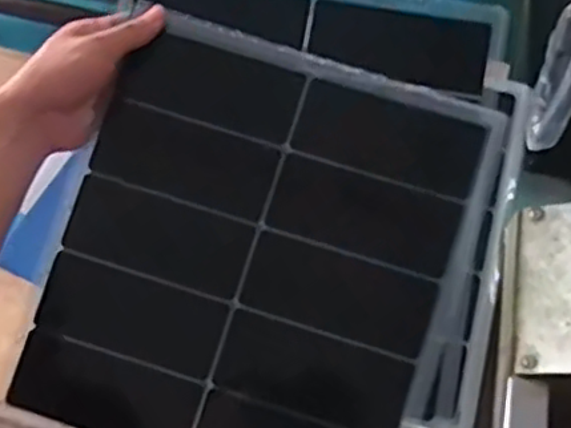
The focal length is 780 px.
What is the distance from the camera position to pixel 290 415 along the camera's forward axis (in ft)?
1.79

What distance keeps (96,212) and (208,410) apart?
16.8cm

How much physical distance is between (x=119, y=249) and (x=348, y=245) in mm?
169

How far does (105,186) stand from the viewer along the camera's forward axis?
579mm

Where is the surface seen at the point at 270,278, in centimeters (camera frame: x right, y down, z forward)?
(-1.1, 4.7, 56.3)

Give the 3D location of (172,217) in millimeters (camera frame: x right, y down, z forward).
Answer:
(-84, 3, 576)

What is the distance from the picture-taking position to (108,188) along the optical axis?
0.58 metres

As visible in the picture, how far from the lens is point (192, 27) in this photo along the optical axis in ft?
1.94

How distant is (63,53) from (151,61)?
7.8cm

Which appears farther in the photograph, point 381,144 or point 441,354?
point 381,144

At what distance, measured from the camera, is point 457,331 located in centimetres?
56.4

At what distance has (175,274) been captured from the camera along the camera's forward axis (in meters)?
0.57

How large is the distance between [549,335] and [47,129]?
0.37m

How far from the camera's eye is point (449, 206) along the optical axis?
56.8 centimetres

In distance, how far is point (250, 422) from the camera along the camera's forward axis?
54.5 centimetres

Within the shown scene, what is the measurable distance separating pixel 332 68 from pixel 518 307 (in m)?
0.22

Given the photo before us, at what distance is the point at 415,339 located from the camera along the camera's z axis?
21.58 inches

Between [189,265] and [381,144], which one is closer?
[189,265]

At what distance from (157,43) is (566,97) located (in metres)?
0.86

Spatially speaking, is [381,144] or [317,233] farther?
[381,144]

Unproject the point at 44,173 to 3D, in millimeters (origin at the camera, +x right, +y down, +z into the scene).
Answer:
(-306, -51, 987)
